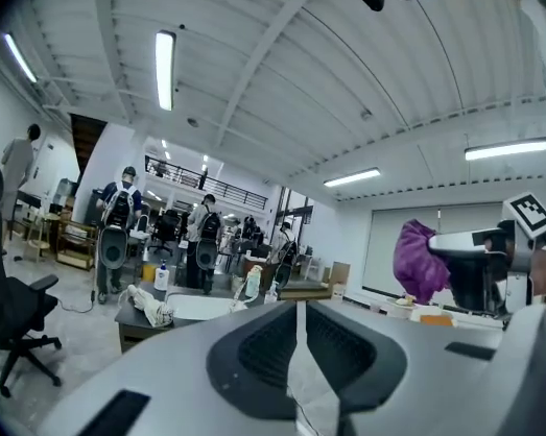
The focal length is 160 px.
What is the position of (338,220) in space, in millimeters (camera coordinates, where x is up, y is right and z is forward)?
(-72, 2004, 4541)

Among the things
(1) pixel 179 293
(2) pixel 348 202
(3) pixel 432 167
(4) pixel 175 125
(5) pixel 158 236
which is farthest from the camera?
(2) pixel 348 202

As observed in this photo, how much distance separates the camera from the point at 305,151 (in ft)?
9.040

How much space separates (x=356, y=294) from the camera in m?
3.386

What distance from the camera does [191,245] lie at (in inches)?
91.82

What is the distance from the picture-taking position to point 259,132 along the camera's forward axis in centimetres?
253.4

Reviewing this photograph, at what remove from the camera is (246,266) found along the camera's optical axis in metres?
3.121

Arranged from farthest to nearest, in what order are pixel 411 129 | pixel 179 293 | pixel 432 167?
pixel 432 167 > pixel 411 129 > pixel 179 293

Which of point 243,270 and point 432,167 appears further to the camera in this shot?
point 243,270

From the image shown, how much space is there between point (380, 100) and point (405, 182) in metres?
2.136

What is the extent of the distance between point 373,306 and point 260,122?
416.7cm

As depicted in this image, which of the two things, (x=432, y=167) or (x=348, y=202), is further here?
(x=348, y=202)

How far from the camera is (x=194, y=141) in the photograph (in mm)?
2895

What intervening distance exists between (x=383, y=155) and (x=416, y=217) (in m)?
1.846

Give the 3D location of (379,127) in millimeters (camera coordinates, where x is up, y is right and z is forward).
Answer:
(1235, 1375, 1653)

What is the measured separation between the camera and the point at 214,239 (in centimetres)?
233.7

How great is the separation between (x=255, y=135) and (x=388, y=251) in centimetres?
383.8

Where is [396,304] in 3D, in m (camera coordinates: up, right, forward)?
(-1.565, 2.175, 2.087)

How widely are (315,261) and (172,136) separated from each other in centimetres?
477.0

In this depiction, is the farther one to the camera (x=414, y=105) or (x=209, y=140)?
(x=209, y=140)

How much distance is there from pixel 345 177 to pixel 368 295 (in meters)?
2.885

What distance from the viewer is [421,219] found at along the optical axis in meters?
2.604

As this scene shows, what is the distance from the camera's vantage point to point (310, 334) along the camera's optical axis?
93mm
